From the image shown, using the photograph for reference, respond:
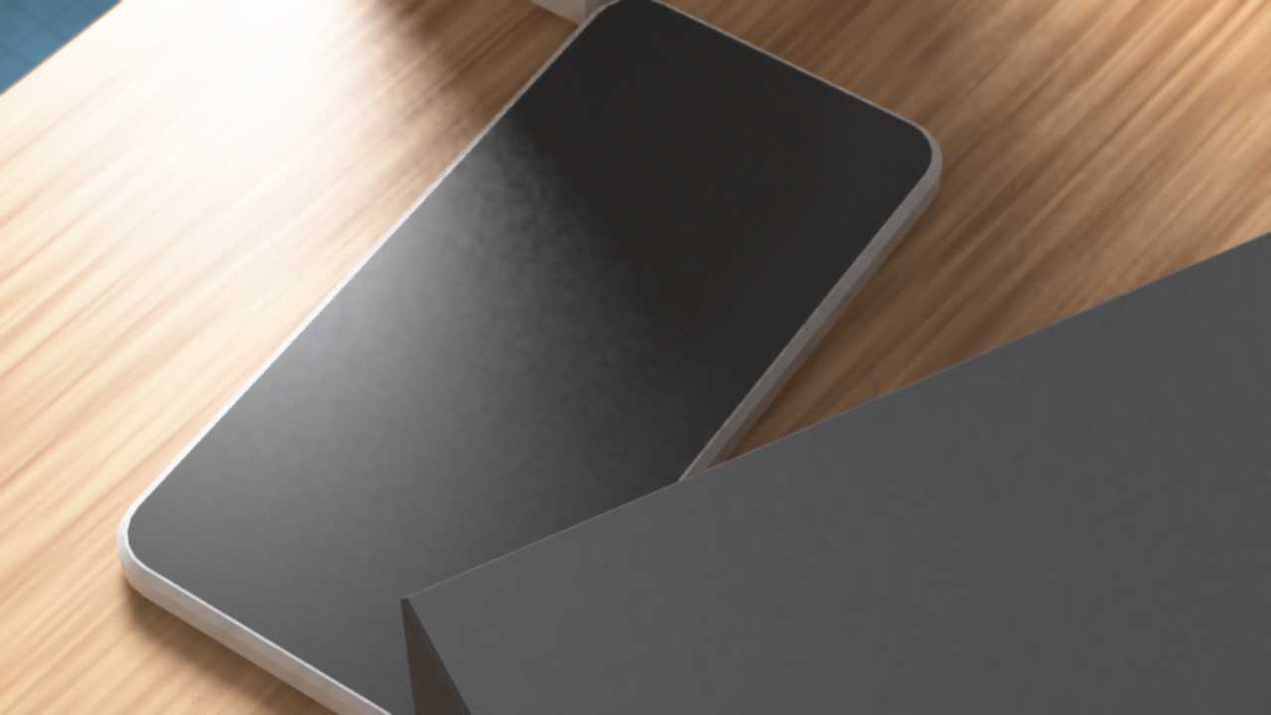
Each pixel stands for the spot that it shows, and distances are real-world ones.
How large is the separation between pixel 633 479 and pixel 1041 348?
0.092 meters

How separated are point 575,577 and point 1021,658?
0.063 meters

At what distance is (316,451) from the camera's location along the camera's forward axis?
1.666ft

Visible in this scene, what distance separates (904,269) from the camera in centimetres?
54.2

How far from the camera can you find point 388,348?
0.521 metres

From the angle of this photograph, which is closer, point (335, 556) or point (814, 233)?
point (335, 556)

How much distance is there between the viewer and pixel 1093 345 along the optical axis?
439 millimetres

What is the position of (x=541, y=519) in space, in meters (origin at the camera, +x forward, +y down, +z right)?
(0.499, 0.027, -0.016)

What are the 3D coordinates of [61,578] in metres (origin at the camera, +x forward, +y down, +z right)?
(0.502, 0.037, -0.097)

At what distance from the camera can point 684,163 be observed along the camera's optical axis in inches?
21.52

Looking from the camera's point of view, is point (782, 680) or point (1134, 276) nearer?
point (782, 680)

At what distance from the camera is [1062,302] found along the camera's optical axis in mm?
537

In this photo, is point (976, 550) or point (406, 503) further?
point (406, 503)

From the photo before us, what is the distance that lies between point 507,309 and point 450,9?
0.083 meters

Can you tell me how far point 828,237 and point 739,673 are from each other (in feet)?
0.483

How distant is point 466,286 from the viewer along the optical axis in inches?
20.84

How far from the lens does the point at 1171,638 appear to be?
0.408 metres

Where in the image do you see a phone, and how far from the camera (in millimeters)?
(531, 344), 521 millimeters
